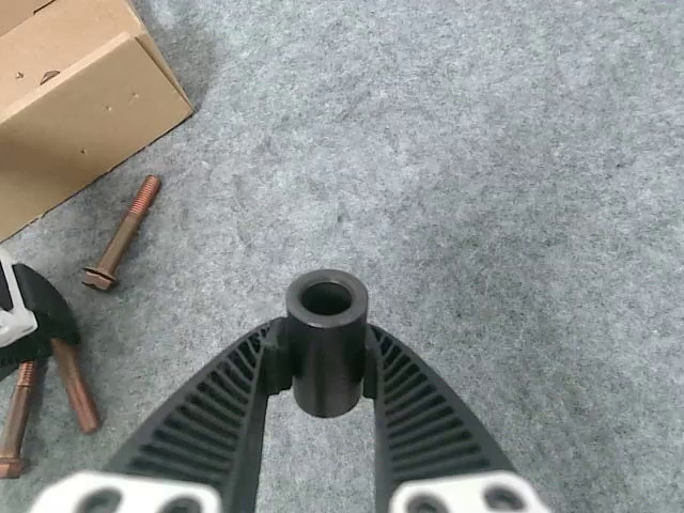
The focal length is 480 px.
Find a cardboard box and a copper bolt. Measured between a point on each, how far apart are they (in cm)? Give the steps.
Cardboard box: pixel (114, 96), depth ≈ 26.8 cm
Copper bolt: pixel (98, 277), depth ≈ 26.6 cm
Offset across the image ≈ 10.0 cm
Depth offset = 26.8 − 26.6 = 0.2 cm
Total distance = √(offset across the image² + depth offset²) = √(10.0² + 0.2²) = 10.0 cm
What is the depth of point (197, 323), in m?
0.261
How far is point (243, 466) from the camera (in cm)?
8.5
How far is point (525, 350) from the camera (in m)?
0.225
